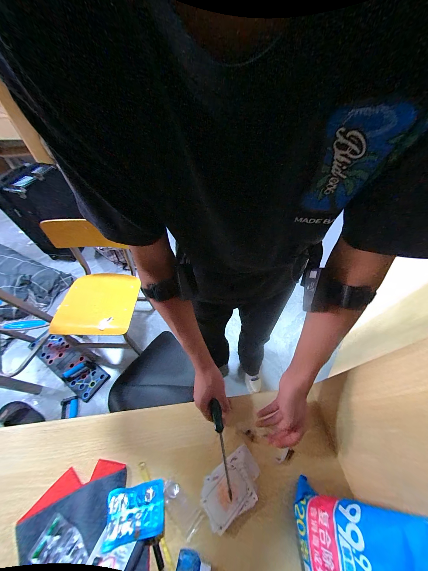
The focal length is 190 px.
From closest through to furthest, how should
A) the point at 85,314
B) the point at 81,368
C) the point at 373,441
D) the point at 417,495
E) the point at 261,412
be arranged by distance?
the point at 417,495 < the point at 373,441 < the point at 261,412 < the point at 85,314 < the point at 81,368

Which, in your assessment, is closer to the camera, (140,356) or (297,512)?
(297,512)

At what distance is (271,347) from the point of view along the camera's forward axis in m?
1.254

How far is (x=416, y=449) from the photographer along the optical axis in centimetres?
24.8

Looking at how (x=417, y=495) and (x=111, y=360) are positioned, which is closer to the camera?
(x=417, y=495)

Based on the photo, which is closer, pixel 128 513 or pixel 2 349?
pixel 128 513

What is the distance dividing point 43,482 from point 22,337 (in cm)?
116.6

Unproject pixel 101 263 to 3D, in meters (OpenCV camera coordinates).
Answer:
(-0.934, -0.186, 1.597)

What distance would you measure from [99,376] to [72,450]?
2.763 feet

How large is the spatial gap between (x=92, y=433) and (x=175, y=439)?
18.0 centimetres

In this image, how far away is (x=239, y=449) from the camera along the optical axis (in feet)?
1.326

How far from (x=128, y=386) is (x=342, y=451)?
3.204 ft

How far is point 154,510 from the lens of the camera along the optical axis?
0.337 metres

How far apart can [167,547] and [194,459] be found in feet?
0.384

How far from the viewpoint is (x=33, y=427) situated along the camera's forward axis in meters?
0.429

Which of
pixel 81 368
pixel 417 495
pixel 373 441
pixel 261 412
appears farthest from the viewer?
pixel 81 368

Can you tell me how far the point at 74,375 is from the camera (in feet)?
3.553

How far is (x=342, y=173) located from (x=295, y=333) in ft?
4.256

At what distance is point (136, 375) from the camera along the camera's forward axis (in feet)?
3.488

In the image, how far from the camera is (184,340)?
395 millimetres

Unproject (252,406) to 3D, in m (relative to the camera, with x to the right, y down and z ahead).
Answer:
(0.091, 0.286, 0.451)

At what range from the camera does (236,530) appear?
0.338 meters

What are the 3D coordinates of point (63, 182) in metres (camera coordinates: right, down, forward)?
(-1.035, -0.704, 1.314)
